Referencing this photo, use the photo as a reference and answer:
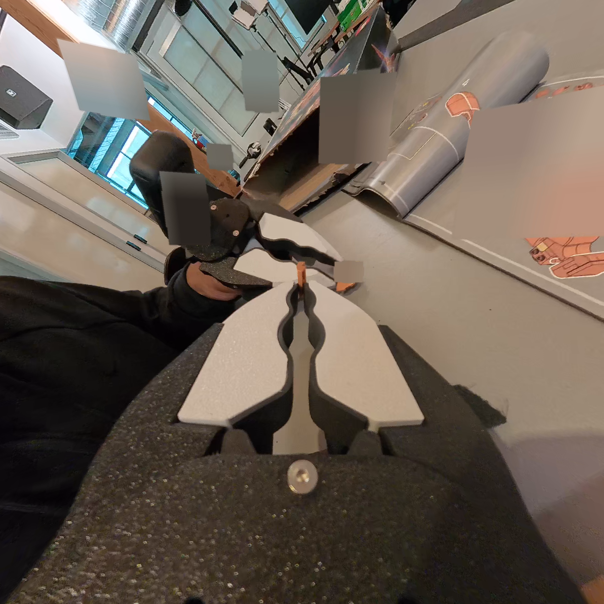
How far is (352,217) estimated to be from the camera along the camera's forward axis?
28.7 cm

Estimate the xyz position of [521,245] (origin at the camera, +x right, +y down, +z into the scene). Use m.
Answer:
(0.118, -0.030, 0.136)

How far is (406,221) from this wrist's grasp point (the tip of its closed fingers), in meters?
0.121

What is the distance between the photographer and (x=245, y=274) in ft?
0.737

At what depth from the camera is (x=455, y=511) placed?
0.149 feet

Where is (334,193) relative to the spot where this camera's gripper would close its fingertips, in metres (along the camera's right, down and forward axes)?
(0.046, -0.142, 0.210)

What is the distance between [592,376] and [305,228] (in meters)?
0.199

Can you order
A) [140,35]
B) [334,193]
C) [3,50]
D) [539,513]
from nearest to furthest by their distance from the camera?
[539,513]
[334,193]
[3,50]
[140,35]

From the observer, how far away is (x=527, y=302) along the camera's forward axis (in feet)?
0.405

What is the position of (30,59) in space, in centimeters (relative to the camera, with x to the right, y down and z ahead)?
(-307.0, -274.3, 286.7)

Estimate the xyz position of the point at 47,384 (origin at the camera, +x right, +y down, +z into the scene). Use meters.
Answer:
(-0.242, 0.078, 0.241)

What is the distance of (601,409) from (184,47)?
7392 mm

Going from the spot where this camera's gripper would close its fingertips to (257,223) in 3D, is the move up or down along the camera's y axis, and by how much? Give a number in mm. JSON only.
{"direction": "up", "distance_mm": 66}

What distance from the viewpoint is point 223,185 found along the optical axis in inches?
107.62

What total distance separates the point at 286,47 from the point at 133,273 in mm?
4758

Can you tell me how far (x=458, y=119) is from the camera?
0.179 m

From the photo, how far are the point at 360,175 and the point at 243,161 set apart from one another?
2.665 metres

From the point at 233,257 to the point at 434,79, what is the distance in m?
0.333

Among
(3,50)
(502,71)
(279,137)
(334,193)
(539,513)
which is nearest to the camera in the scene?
(539,513)

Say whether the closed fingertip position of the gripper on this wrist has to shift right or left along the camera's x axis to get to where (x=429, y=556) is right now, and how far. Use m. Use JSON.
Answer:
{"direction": "right", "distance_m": 0.021}

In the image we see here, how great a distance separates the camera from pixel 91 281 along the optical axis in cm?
230.9

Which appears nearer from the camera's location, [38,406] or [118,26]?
[38,406]

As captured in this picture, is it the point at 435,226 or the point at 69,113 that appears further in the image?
the point at 69,113

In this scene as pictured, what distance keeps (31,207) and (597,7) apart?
3636 mm

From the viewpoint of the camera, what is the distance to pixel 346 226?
28.6 cm

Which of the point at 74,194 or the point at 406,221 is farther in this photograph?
the point at 74,194

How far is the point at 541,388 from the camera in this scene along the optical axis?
0.104 meters
